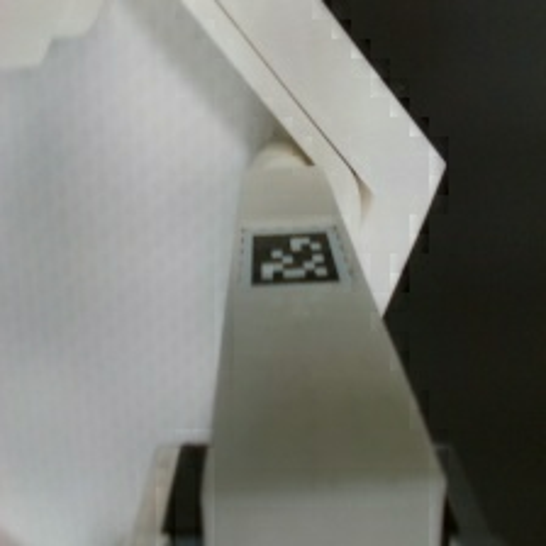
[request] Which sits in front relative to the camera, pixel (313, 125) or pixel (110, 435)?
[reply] pixel (313, 125)
